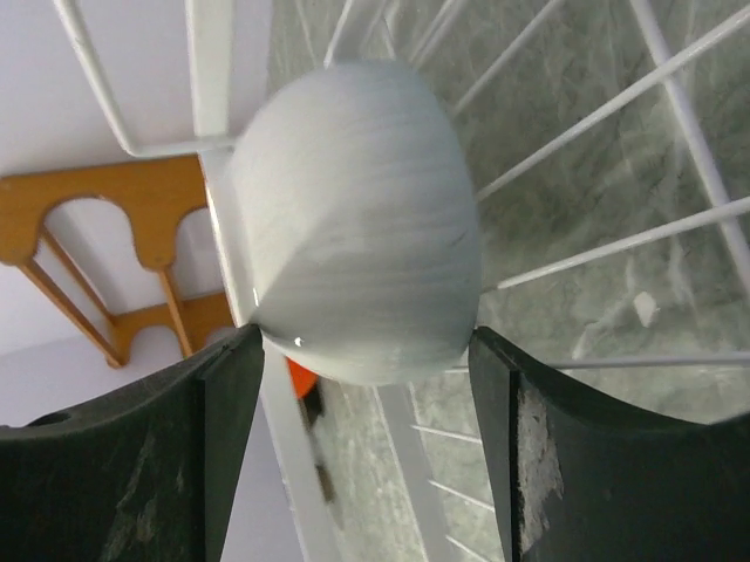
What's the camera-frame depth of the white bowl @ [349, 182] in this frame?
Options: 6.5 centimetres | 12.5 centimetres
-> 12.5 centimetres
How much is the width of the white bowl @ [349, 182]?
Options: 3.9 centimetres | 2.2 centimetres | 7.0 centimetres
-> 7.0 centimetres
